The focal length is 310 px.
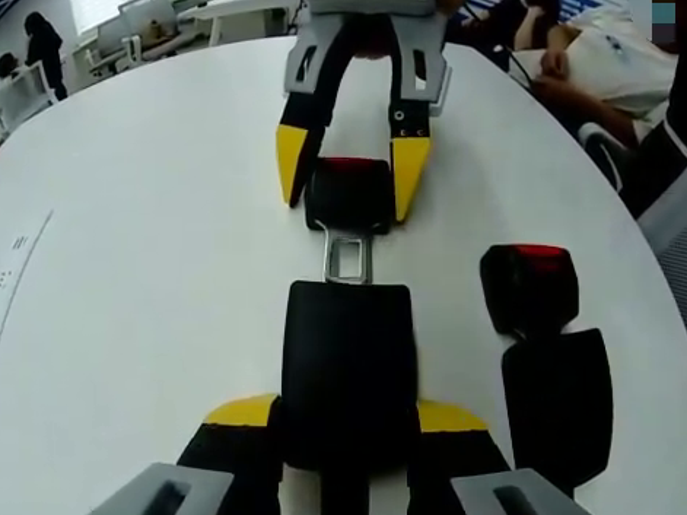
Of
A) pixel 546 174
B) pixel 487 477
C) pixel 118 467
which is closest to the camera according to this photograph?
pixel 487 477

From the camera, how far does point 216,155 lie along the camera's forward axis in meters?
0.234

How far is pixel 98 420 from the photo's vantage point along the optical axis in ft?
0.352

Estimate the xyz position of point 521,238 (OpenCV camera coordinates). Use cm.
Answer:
(12.4, -1.3, 19.1)

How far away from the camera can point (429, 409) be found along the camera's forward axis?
0.315ft

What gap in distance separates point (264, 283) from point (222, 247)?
0.128 ft

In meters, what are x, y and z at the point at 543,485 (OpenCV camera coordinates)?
(0.048, 0.054, 0.047)

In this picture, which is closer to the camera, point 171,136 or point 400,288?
point 400,288

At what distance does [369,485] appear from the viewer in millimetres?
106

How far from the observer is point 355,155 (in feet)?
0.770

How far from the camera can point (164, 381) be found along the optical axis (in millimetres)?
127

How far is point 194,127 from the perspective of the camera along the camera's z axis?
10.41 inches

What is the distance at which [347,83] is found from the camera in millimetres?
325

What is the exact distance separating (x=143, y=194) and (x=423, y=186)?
8.51 inches

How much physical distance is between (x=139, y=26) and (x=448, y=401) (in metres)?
2.986

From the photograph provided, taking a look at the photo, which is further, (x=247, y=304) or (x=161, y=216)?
(x=161, y=216)

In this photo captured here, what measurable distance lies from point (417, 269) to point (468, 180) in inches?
3.98

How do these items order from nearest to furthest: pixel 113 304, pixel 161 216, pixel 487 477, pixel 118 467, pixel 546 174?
1. pixel 487 477
2. pixel 118 467
3. pixel 113 304
4. pixel 161 216
5. pixel 546 174

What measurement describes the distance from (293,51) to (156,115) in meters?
0.220

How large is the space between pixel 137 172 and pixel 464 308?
0.898ft

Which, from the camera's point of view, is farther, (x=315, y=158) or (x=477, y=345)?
(x=315, y=158)

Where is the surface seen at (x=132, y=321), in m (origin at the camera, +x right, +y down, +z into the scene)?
(-0.120, 0.036, 0.144)

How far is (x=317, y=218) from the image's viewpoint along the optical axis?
0.576 ft
